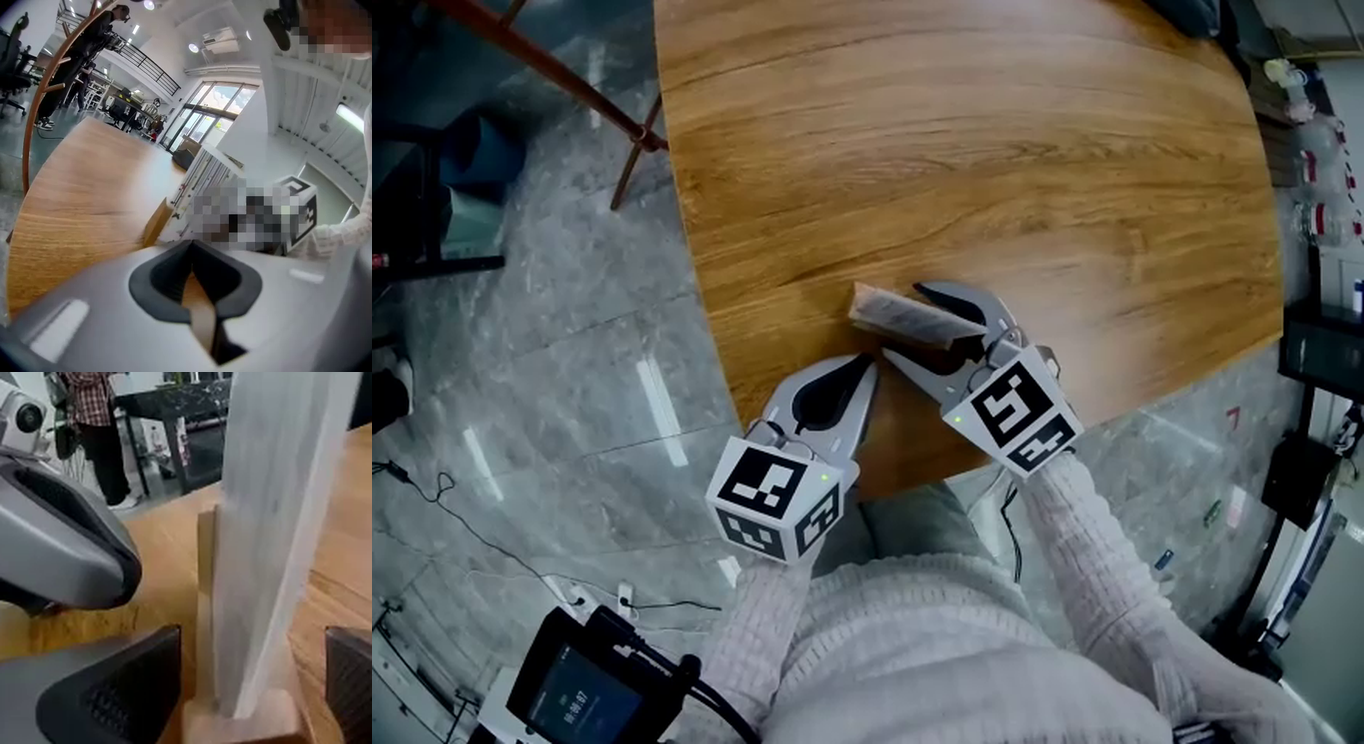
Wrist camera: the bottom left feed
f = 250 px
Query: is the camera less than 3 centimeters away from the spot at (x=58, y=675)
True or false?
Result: false
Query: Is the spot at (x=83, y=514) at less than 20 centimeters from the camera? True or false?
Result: true
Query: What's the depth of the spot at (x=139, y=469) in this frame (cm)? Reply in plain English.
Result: It's about 212.5 centimeters away.
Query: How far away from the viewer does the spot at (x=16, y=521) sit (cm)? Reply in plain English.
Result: The depth is 9.2 centimeters.
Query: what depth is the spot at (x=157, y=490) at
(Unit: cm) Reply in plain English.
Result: Looks like 202.7 centimeters.
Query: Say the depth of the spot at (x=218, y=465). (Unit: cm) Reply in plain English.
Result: I'd estimate 142.1 centimeters.
